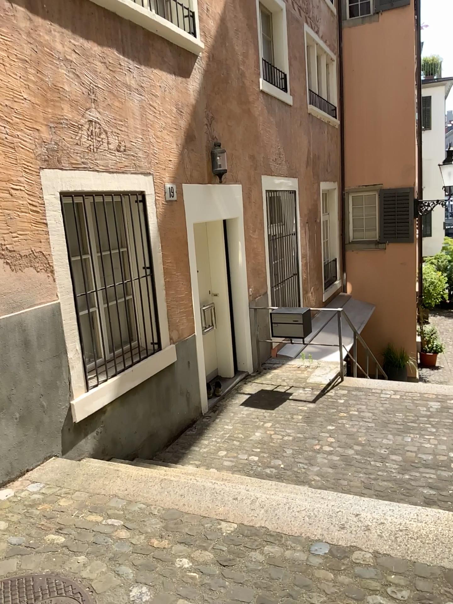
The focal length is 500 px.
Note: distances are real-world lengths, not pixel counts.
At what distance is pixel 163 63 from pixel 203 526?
3923 mm

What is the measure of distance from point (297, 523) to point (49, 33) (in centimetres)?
332

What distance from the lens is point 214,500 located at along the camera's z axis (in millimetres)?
2656

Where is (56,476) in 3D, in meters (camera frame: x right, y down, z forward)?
(-1.04, 1.07, 3.05)

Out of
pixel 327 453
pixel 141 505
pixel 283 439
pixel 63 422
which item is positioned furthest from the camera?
pixel 283 439

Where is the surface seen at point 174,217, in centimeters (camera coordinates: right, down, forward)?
(-50, -79, 478)

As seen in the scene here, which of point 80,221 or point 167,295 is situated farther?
point 167,295

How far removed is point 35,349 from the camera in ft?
10.5

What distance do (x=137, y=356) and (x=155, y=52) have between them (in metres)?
2.73

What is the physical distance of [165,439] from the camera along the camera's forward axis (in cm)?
474

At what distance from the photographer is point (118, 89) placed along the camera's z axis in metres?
3.97

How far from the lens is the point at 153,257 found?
15.2ft

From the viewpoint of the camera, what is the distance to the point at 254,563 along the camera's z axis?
85.3 inches

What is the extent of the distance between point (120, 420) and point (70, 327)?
38.2 inches

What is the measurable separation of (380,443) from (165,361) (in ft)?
6.74

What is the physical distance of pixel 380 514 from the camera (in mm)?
2484

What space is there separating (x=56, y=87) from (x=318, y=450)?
11.5ft

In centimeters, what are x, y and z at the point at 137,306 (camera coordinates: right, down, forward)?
(-85, 6, 469)

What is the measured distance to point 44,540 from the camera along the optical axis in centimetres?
243

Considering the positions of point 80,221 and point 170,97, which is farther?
point 170,97

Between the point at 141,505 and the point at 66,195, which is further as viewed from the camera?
the point at 66,195

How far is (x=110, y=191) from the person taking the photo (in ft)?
13.5

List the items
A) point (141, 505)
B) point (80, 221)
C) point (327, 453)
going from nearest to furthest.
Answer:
point (141, 505), point (80, 221), point (327, 453)
